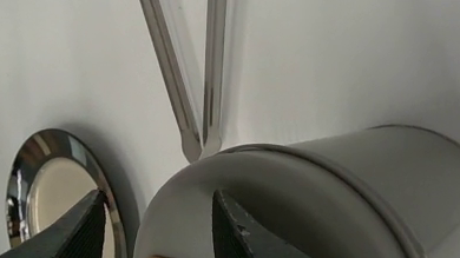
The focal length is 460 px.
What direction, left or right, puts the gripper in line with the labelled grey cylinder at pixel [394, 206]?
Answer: Right!
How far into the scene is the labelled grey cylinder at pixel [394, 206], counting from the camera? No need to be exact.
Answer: About 16 centimeters.
